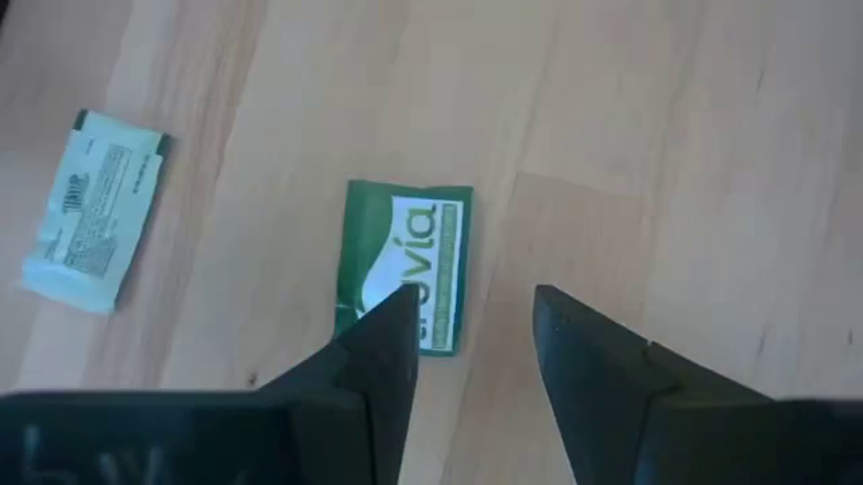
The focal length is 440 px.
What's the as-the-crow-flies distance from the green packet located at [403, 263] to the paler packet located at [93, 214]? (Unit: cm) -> 10.4
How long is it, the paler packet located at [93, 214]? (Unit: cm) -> 6.1
